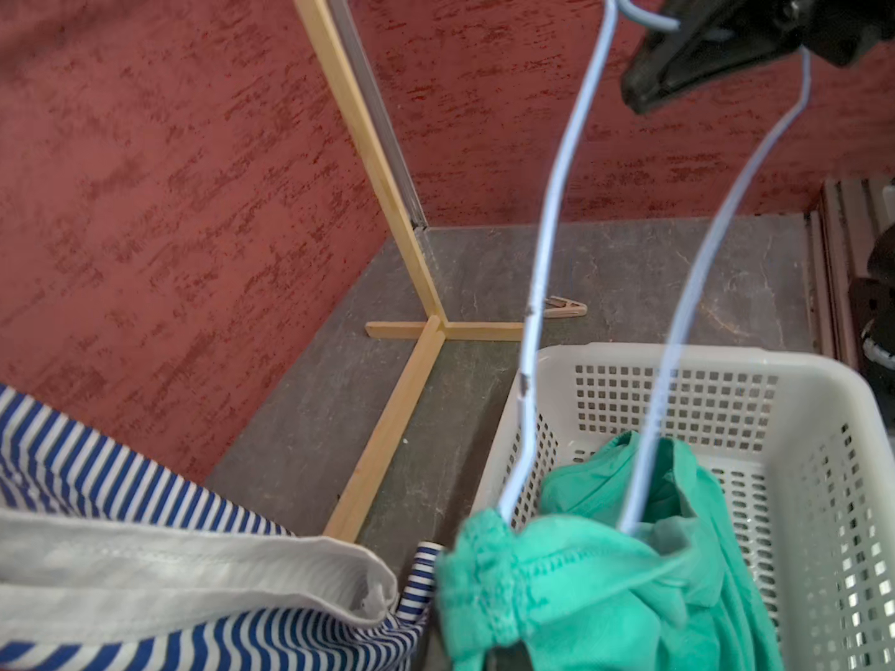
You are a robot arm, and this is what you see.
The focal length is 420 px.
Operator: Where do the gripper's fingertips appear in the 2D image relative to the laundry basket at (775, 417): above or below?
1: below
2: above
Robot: 1: below
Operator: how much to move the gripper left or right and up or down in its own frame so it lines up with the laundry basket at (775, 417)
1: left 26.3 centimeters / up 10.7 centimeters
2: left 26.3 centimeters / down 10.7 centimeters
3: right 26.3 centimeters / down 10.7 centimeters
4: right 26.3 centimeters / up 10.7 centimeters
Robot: 3: right 26.3 centimeters / down 10.7 centimeters
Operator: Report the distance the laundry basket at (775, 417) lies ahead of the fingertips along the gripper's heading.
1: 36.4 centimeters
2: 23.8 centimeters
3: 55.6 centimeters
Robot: 2: 23.8 centimeters
